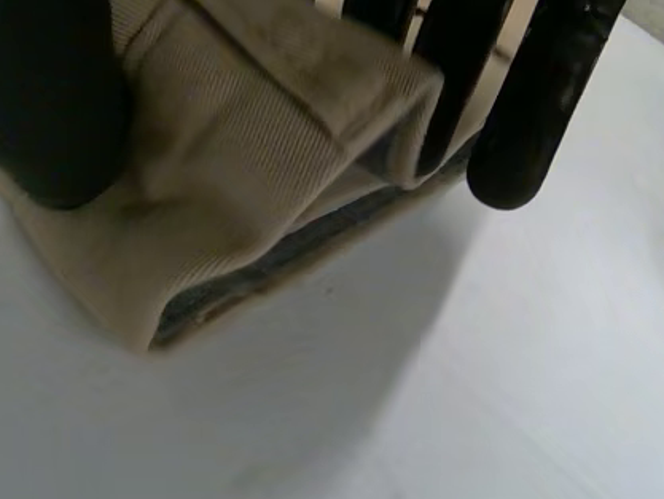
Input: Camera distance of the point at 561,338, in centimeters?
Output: 16.9 centimetres
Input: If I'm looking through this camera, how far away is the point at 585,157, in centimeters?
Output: 26.4 centimetres
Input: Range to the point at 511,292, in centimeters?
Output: 17.3 centimetres
